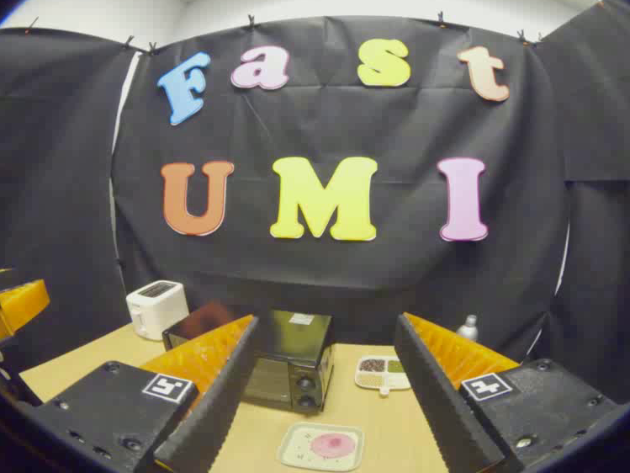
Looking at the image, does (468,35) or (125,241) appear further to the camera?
(125,241)

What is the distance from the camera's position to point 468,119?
70.5 centimetres

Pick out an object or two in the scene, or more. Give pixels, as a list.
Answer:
- food [334, 444]
- little tray [296, 454]

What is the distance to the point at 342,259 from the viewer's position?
842 millimetres

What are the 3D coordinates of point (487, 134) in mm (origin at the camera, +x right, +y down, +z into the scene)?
(570, -371, 688)

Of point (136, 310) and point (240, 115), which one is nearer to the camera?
point (136, 310)

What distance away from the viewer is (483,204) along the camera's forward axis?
72.0 centimetres

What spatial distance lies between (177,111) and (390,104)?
32.15 inches

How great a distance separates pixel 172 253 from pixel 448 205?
101.1cm

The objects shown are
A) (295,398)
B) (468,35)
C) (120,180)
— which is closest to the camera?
(295,398)

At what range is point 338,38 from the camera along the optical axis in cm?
77.4

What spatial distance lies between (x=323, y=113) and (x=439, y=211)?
1.747 feet

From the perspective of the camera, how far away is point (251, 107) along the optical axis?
851mm

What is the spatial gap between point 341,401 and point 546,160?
105.8cm

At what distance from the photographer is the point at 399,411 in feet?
1.556

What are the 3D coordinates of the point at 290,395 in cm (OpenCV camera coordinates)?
(-5.3, 38.0, 47.0)

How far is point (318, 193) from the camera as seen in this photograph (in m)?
0.841

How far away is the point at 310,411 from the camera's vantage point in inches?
19.19
